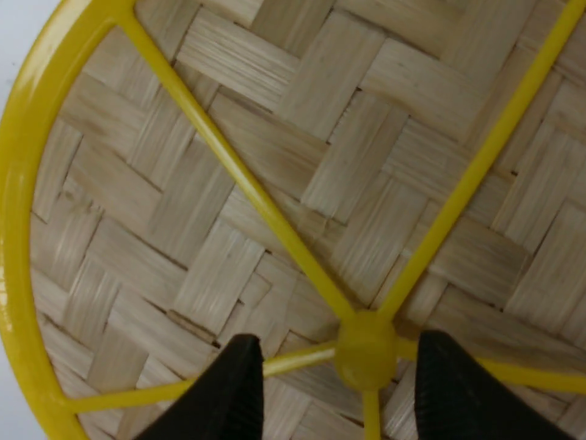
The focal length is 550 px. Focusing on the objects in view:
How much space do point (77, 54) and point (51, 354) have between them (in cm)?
8.8

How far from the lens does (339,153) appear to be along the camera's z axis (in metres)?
0.136

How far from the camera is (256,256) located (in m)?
0.144

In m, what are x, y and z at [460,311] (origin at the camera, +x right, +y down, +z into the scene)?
(0.042, 0.023, 0.137)

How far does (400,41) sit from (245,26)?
3.8cm

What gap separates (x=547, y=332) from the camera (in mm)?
138

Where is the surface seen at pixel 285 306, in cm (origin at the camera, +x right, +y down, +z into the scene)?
(-0.2, 2.3, 14.5)

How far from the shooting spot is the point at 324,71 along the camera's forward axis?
5.36 inches

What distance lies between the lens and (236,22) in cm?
13.9

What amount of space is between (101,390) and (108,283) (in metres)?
0.035

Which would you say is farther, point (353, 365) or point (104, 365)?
point (104, 365)

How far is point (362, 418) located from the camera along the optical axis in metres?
0.148

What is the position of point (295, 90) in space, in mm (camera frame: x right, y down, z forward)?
(1, -32, 137)

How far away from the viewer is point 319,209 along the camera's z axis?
0.452ft

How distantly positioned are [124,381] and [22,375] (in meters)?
0.034

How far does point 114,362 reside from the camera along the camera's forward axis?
161 millimetres

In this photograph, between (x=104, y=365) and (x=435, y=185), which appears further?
(x=104, y=365)

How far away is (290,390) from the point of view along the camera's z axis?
3.53 inches

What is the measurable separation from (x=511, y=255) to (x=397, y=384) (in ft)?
0.145

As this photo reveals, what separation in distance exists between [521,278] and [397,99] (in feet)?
0.175
